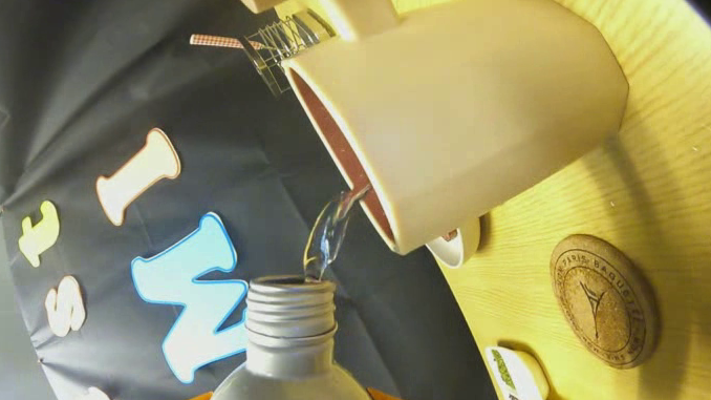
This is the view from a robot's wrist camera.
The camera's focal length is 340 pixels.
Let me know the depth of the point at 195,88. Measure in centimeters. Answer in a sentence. Measured from the camera, the point at 195,88 is 82.7 centimetres away.
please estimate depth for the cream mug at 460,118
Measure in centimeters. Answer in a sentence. In this image, the depth of the cream mug at 460,118 is roughly 7.8 centimetres.
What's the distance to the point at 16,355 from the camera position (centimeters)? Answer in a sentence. From the viewpoint of this photo, the point at 16,355 is 71.2 centimetres away.
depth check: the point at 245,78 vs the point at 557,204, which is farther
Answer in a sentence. Of the point at 245,78 and the point at 557,204, the one sitting further away is the point at 245,78.
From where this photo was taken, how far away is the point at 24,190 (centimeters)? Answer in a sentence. From the look of it, the point at 24,190 is 89.9 centimetres from the camera.
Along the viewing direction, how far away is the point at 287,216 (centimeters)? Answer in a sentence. The point at 287,216 sits 68.5 centimetres from the camera.
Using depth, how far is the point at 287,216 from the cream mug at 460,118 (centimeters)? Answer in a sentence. As the crow flies, the point at 287,216 to the cream mug at 460,118 is 63.2 centimetres.
